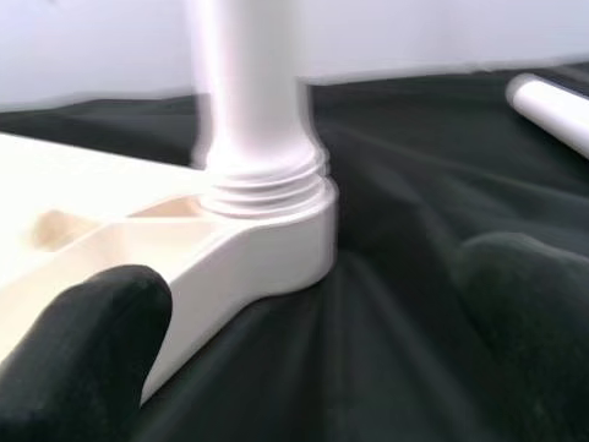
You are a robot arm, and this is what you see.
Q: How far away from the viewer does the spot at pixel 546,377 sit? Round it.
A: The camera is 7 cm from the spot at pixel 546,377.
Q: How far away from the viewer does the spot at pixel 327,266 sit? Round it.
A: The camera is 25 cm from the spot at pixel 327,266.
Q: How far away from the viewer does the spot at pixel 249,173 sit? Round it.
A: The camera is 23 cm from the spot at pixel 249,173.
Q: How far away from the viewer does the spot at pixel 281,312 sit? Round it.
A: The camera is 23 cm from the spot at pixel 281,312.
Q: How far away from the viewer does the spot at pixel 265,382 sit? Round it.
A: The camera is 19 cm from the spot at pixel 265,382.
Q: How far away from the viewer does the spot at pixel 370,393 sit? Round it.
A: The camera is 18 cm from the spot at pixel 370,393.
